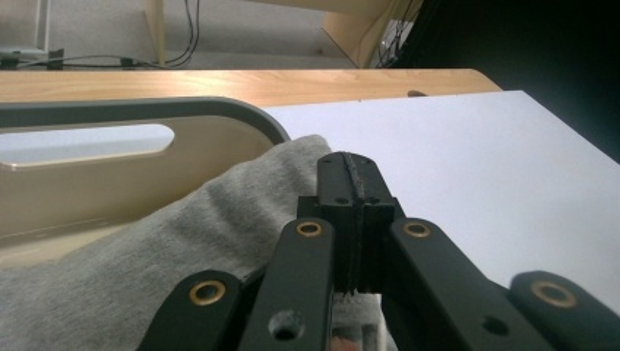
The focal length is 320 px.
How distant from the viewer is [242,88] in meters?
0.39

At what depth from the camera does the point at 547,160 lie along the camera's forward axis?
1.453 ft

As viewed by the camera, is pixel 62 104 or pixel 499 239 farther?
pixel 499 239

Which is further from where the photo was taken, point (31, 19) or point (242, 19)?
point (242, 19)

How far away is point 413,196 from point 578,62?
942mm

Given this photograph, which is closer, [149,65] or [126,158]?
[126,158]

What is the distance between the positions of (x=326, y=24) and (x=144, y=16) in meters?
1.16

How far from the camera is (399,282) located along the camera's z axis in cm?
7.0

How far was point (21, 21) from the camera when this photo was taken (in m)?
1.41

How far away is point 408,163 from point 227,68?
1.47 meters

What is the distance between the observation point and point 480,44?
1200 millimetres

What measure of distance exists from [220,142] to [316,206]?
0.433ft

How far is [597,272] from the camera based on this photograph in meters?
0.31

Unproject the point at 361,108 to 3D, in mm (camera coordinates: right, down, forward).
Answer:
(66, -82, 394)

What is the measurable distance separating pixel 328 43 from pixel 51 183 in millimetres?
2158

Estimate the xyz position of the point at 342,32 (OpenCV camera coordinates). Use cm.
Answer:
(22.5, -92.9, 206.9)

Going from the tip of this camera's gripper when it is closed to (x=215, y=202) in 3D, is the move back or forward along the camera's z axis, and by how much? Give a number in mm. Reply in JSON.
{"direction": "forward", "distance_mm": 22}

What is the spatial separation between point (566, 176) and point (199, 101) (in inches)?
19.03

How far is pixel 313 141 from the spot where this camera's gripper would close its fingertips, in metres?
0.03

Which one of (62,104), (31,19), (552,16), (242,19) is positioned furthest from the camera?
(242,19)

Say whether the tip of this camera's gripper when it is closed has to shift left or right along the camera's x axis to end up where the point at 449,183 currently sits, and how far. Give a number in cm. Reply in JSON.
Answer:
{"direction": "right", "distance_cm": 14.3}

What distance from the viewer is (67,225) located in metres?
0.20

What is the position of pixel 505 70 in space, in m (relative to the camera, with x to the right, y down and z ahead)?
(0.693, -0.366, 1.107)

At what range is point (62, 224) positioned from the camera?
19.3 centimetres

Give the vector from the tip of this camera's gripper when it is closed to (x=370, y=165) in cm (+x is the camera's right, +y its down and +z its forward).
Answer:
(1.0, -1.0, -0.7)

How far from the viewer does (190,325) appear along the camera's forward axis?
0.165 feet

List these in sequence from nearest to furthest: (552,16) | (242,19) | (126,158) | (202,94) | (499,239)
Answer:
1. (126,158)
2. (499,239)
3. (202,94)
4. (552,16)
5. (242,19)
